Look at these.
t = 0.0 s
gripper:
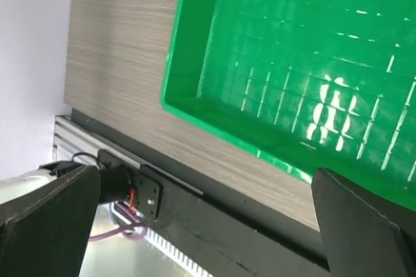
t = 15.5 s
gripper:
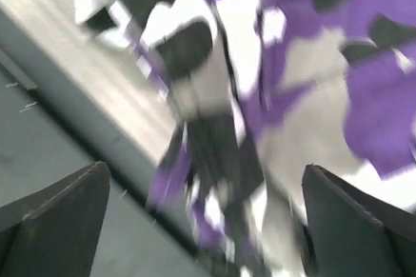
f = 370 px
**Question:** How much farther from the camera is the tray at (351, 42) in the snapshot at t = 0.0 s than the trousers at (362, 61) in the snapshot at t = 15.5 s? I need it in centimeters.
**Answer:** 18.1

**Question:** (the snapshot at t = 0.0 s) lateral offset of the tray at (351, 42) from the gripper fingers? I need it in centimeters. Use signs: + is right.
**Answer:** 15.1

